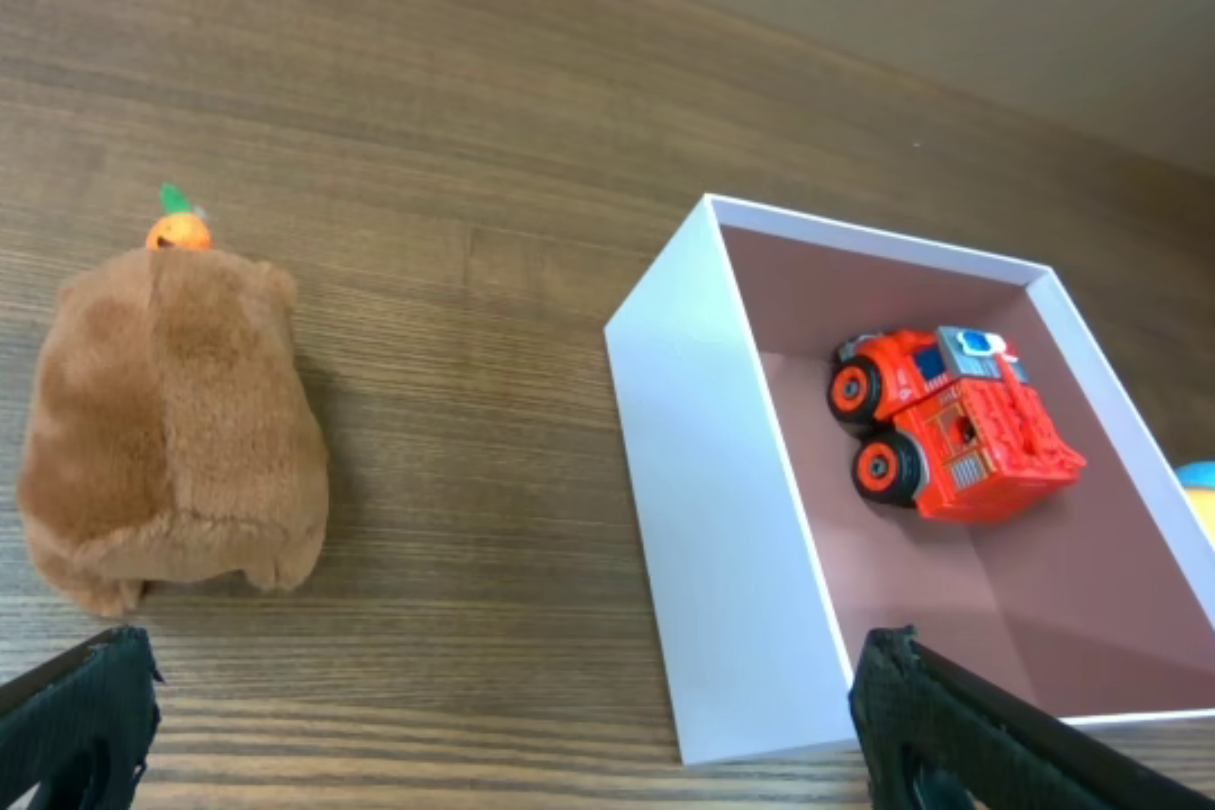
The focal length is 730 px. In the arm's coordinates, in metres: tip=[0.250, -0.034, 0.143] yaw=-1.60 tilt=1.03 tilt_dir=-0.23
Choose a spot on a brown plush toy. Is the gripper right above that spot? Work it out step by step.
Brown plush toy: pixel (174, 471)
Going straight down, the gripper lands at: (343, 767)
Offset right in the picture ≈ -0.057 m
Offset up in the picture ≈ 0.057 m
Picture right, in the arm's axes = (cos(yaw), sin(yaw)) = (cos(-1.60), sin(-1.60)) = (-0.029, -1.000)
Picture up, in the arm's axes = (-sin(yaw), cos(yaw)) = (1.000, -0.029)
Move = offset right * picture right + offset up * picture up = -0.057 * (-0.029, -1.000) + 0.057 * (1.000, -0.029) = (0.059, 0.055) m
New position = tip + move = (0.250, -0.034) + (0.059, 0.055) = (0.309, 0.021) m
Distance to move = sqrt(0.059^2 + 0.055^2) = 0.081 m
Lined up (within 0.02 m)? 0.081 >= 0.02, so no
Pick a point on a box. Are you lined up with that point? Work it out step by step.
Box: pixel (1069, 597)
Going straight down, the gripper lands at: (343, 767)
Offset right in the picture ≈ 0.290 m
Offset up in the picture ≈ 0.070 m
Picture right, in the arm's axes = (cos(yaw), sin(yaw)) = (cos(-1.60), sin(-1.60)) = (-0.029, -1.000)
Picture up, in the arm's axes = (-sin(yaw), cos(yaw)) = (1.000, -0.029)
Move = offset right * picture right + offset up * picture up = 0.290 * (-0.029, -1.000) + 0.070 * (1.000, -0.029) = (0.062, -0.292) m
New position = tip + move = (0.250, -0.034) + (0.062, -0.292) = (0.312, -0.326) m
Distance to move = sqrt(0.062^2 + (-0.292)^2) = 0.299 m
Lined up (within 0.02 m)? 0.299 >= 0.02, so no
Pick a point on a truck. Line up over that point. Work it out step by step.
Truck: pixel (964, 453)
Going straight down, the gripper lands at: (343, 767)
Offset right in the picture ≈ 0.235 m
Offset up in the picture ≈ 0.120 m
Picture right, in the arm's axes = (cos(yaw), sin(yaw)) = (cos(-1.60), sin(-1.60)) = (-0.029, -1.000)
Picture up, in the arm's axes = (-sin(yaw), cos(yaw)) = (1.000, -0.029)
Move = offset right * picture right + offset up * picture up = 0.235 * (-0.029, -1.000) + 0.120 * (1.000, -0.029) = (0.113, -0.238) m
New position = tip + move = (0.250, -0.034) + (0.113, -0.238) = (0.363, -0.272) m
Distance to move = sqrt(0.113^2 + (-0.238)^2) = 0.263 m
Lined up to begin with (within 0.02 m)? 0.263 >= 0.02, so no
